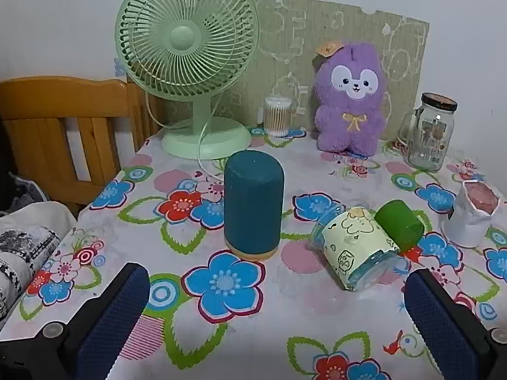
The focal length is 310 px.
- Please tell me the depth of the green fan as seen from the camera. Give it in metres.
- Approx. 0.365 metres
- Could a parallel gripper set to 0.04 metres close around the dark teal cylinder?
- No
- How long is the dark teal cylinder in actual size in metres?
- Approx. 0.116 metres
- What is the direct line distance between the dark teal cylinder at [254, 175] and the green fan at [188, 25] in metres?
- Approx. 0.241 metres
